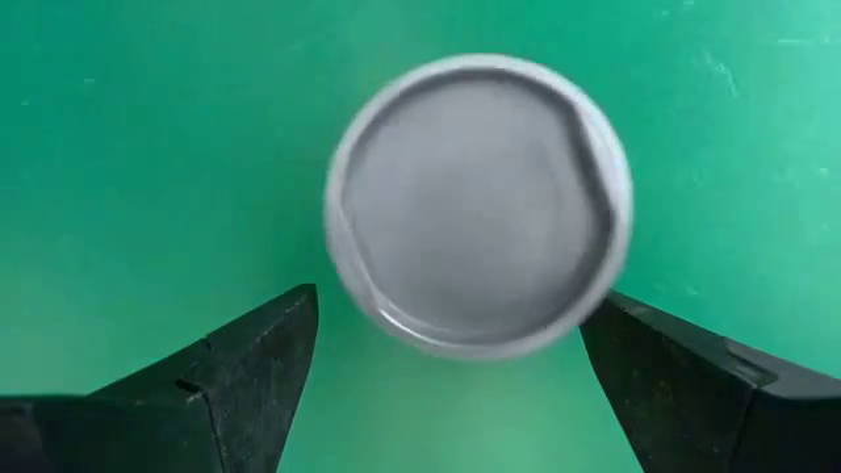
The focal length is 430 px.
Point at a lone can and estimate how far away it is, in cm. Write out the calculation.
Location: (478, 204)
Edges: (478, 54), (478, 360)
Size in the image = 360 - 54 = 306 px
Actual size ≈ 6.9 cm
Depth = focal length * actual size / size in the image = 430 * 6.9 / 306 = 9.7 cm
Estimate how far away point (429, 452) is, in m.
0.135
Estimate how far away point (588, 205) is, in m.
0.092
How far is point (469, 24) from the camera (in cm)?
12.3
